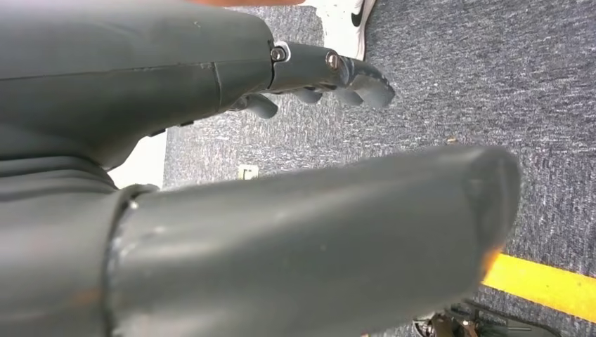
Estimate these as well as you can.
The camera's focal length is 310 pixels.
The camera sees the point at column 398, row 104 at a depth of 0.412 m.
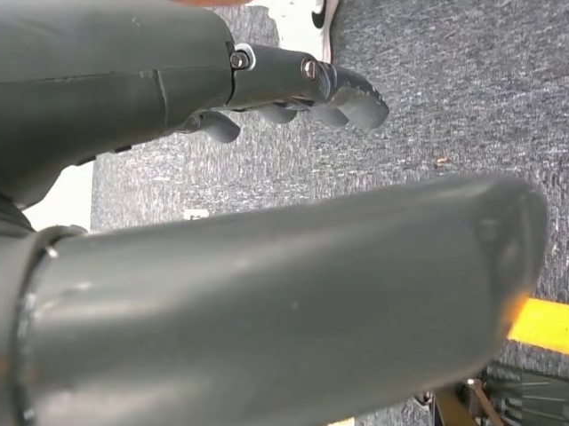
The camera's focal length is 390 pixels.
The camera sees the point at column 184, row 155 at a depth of 0.645 m.
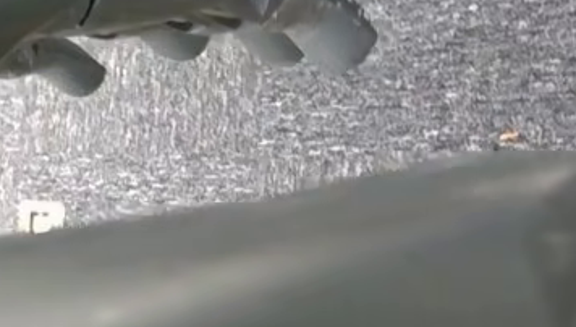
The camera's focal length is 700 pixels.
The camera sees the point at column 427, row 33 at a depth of 0.426 m.
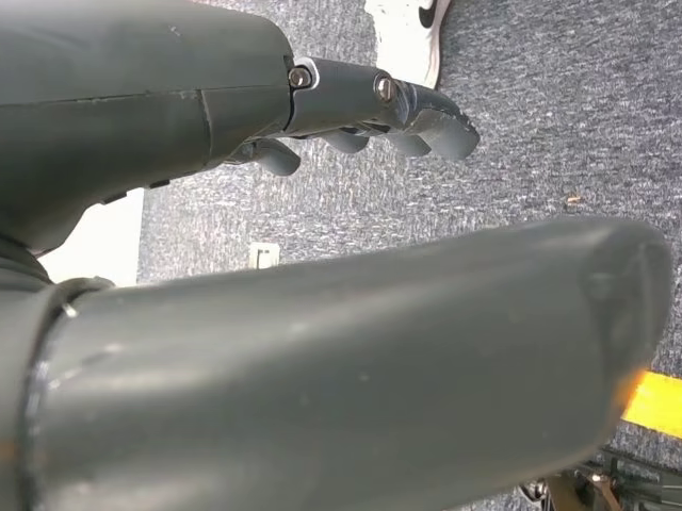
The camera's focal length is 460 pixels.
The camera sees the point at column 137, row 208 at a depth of 0.866 m.
